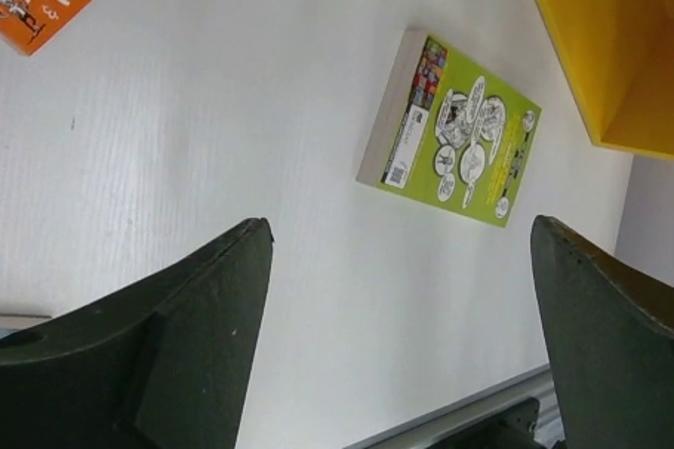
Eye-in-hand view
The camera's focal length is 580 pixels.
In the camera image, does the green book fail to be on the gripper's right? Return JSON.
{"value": "no"}
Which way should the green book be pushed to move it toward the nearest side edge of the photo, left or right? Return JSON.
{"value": "right"}
